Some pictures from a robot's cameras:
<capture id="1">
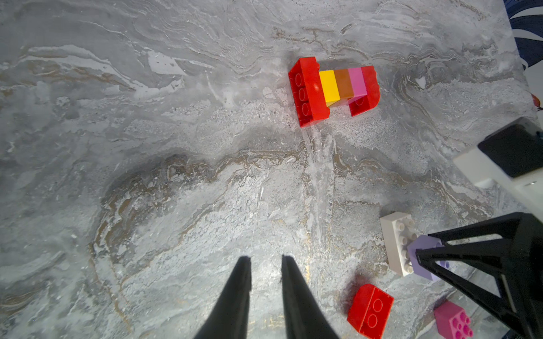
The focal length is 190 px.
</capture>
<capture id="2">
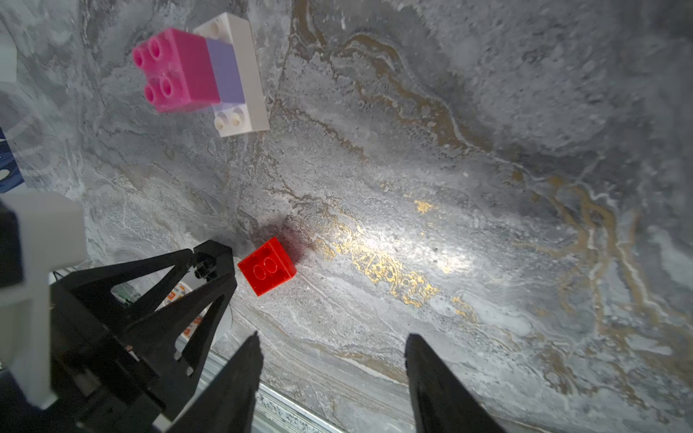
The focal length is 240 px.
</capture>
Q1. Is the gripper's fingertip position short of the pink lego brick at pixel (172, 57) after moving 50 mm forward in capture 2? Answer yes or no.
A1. yes

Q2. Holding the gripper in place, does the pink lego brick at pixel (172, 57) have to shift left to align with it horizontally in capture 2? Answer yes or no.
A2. no

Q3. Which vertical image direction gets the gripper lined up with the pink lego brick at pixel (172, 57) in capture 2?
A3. up

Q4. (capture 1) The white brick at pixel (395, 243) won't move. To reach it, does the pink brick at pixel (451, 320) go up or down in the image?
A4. up

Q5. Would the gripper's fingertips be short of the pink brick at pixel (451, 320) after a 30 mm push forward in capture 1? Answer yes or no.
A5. yes

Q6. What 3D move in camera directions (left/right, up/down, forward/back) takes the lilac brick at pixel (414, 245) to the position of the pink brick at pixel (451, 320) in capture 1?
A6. 63 mm right; 98 mm down; 19 mm forward

